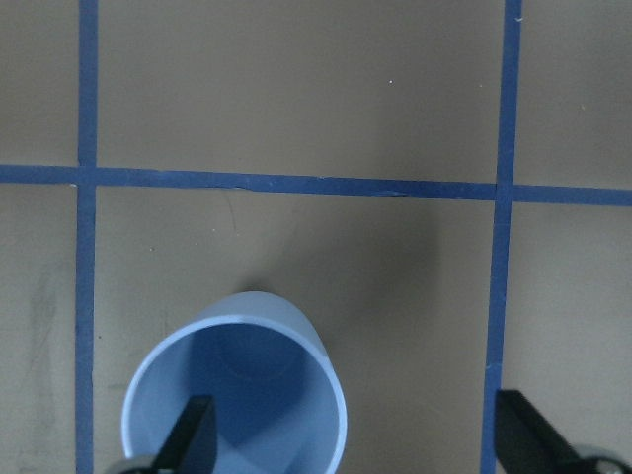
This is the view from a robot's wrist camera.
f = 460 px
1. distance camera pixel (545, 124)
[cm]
26.3
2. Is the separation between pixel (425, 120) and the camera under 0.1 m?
Nope
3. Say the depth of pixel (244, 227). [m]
0.258
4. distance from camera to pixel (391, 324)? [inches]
10.5
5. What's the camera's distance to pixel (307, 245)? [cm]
26.1
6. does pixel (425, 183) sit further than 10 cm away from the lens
Yep
